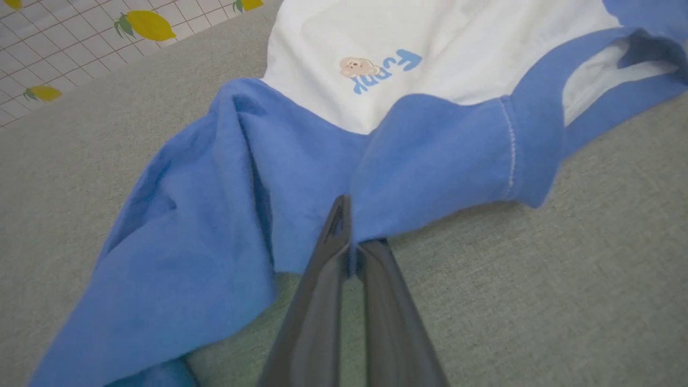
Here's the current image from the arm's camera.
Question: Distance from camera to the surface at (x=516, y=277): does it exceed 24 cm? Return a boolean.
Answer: false

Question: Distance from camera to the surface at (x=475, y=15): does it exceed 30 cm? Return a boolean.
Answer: false

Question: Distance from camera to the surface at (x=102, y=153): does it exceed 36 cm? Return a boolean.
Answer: false

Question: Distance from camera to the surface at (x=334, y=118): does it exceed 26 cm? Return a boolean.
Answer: false

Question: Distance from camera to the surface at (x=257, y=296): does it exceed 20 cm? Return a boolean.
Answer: false

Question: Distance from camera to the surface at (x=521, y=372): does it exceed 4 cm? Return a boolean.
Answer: true

